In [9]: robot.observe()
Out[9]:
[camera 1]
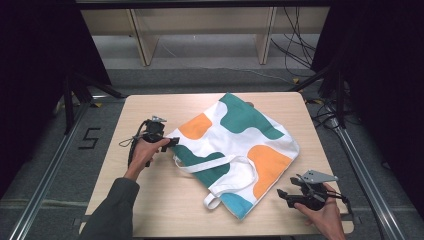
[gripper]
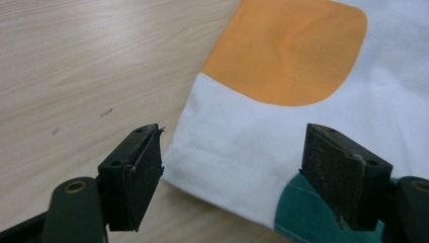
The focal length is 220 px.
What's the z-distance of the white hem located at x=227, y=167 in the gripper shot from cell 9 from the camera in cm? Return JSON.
{"result_cm": 15.5}
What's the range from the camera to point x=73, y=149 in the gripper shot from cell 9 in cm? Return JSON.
{"result_cm": 15.7}
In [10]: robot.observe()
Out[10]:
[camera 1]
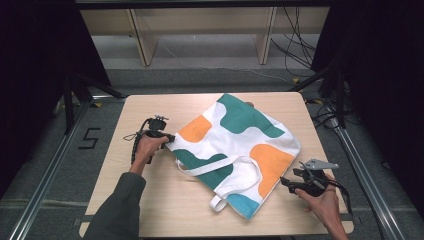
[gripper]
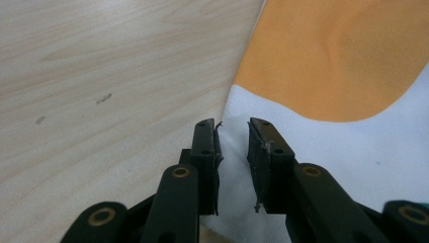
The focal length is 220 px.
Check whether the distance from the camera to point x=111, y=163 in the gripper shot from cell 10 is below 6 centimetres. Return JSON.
{"result": false}
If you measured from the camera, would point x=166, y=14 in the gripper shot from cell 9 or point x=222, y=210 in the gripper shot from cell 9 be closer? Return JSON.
{"result": "point x=222, y=210 in the gripper shot from cell 9"}
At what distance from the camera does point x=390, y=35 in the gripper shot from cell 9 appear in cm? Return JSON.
{"result_cm": 21.5}
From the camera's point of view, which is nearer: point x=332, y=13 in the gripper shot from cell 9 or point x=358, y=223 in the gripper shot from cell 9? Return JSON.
{"result": "point x=358, y=223 in the gripper shot from cell 9"}
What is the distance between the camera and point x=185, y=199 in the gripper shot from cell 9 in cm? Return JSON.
{"result_cm": 15.0}
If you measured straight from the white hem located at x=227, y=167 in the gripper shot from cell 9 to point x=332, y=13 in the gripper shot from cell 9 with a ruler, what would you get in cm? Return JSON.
{"result_cm": 19.7}
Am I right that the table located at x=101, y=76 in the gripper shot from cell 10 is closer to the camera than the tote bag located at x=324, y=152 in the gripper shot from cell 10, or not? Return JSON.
{"result": false}
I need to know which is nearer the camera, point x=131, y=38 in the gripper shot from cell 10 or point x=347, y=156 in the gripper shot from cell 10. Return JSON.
{"result": "point x=347, y=156 in the gripper shot from cell 10"}
